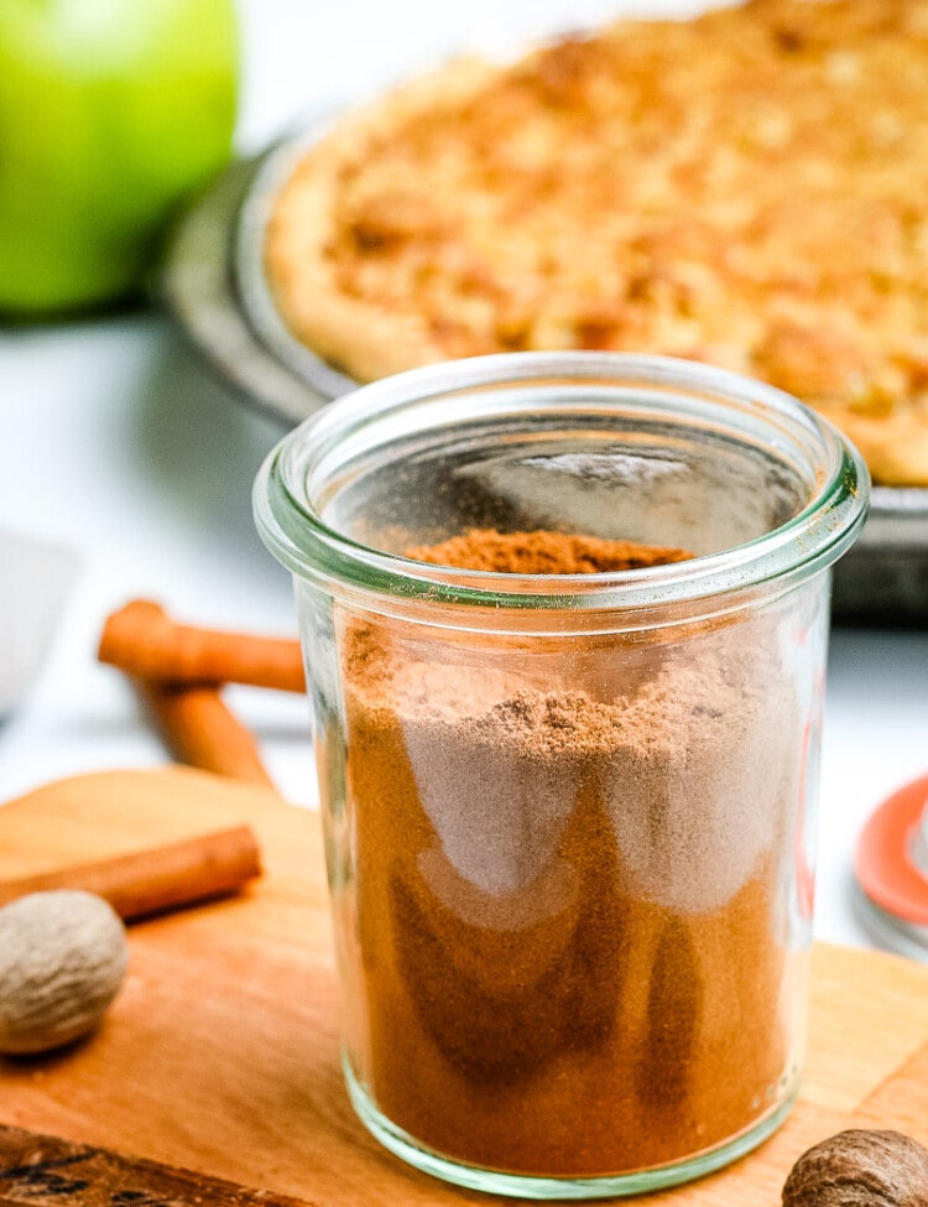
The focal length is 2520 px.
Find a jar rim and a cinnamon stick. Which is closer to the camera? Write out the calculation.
Jar rim: at (585, 588), depth ≈ 24.6 cm
Cinnamon stick: at (197, 651), depth ≈ 38.9 cm
Comparison: 24.6 < 38.9
Answer: jar rim
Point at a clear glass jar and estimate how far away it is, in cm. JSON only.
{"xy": [571, 755], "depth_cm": 25.3}
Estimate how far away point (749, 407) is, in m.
0.283
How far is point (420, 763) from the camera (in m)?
0.260
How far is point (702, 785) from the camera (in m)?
0.260
